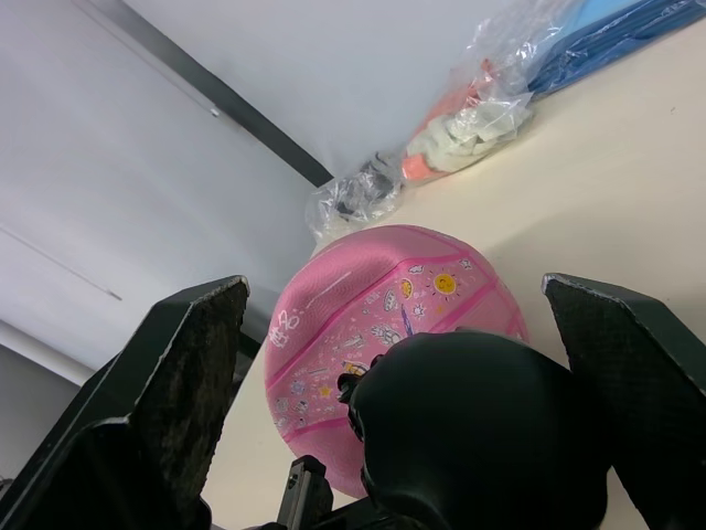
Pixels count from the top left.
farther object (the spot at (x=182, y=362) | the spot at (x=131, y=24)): The spot at (x=131, y=24).
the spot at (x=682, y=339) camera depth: 0.06 metres.
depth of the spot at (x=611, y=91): 0.42 metres.
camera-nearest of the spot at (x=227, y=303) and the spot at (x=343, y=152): The spot at (x=227, y=303).
